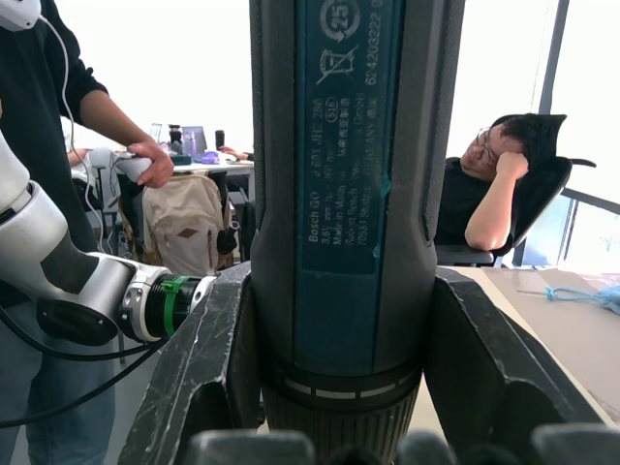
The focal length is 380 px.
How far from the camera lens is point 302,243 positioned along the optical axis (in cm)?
6.6

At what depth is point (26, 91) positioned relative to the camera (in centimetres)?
58.7

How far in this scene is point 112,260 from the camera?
365 millimetres

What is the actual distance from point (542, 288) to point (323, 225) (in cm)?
66.8

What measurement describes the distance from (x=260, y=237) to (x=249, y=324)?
16mm

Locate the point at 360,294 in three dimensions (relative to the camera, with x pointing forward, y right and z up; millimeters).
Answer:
(67, 8, -12)

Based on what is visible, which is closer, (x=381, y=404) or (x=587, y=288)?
(x=381, y=404)

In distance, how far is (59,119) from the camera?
676 mm

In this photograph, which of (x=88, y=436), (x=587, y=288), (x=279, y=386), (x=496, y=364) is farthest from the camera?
(x=88, y=436)

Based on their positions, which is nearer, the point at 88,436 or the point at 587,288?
the point at 587,288

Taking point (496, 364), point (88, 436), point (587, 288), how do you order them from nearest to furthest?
point (496, 364) → point (587, 288) → point (88, 436)

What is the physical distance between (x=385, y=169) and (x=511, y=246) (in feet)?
3.691

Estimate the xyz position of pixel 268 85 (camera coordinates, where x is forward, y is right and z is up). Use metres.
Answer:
(0.061, -0.007, 0.023)

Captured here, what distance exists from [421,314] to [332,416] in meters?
0.027

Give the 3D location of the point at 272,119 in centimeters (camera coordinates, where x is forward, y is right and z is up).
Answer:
(6.2, -0.7, 1.8)

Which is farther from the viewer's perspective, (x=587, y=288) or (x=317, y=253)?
(x=587, y=288)

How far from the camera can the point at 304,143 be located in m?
0.061

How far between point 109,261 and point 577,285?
688 mm

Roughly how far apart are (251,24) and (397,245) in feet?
0.146

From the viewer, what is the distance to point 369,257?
0.065m

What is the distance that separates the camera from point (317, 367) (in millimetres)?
74

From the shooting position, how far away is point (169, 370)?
0.059m

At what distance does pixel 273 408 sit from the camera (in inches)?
3.32
